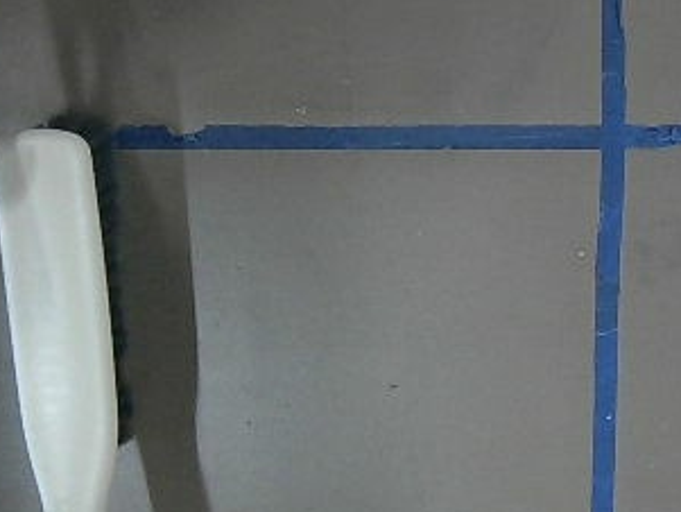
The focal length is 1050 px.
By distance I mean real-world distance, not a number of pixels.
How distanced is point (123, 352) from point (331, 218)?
112 millimetres

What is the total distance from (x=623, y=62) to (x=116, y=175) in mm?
224

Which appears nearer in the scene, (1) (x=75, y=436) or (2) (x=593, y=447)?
(1) (x=75, y=436)

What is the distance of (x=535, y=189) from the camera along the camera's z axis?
45.0cm

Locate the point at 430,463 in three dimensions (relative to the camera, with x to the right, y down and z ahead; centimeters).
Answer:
(4.1, 9.4, 47.3)

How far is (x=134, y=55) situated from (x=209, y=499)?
0.20m

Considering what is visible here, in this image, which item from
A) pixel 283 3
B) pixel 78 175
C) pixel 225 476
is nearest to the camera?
pixel 78 175

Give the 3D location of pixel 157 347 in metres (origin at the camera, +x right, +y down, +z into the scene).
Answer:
(-0.081, 0.041, 0.480)

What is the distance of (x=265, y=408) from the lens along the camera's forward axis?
0.48m

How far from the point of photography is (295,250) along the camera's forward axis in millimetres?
466

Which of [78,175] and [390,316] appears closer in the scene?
[78,175]

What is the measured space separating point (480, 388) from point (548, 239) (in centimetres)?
7.3

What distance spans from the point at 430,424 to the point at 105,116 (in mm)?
196

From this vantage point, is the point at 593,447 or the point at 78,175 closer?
the point at 78,175

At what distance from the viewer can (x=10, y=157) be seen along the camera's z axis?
42.0 centimetres

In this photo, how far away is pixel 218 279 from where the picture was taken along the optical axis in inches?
18.59

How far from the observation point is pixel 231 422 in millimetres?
481

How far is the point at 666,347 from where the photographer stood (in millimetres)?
452

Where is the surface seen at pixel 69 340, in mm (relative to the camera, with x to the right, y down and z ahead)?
(-106, 34, 426)

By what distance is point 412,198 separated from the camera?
17.97 inches

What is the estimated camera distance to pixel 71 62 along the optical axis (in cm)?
46.7

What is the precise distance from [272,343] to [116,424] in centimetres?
7.6

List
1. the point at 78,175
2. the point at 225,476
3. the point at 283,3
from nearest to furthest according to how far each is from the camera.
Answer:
the point at 78,175 → the point at 283,3 → the point at 225,476
